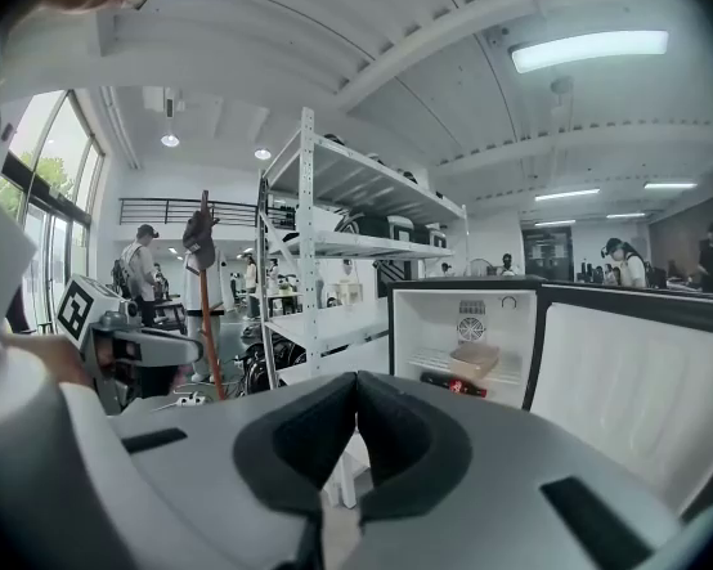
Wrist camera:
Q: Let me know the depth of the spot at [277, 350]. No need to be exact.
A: 143 centimetres.
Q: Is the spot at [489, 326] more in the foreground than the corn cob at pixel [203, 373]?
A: No corn cob in view.
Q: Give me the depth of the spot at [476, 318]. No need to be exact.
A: 59 centimetres.
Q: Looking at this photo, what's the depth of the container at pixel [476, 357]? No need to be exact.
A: 48 centimetres.
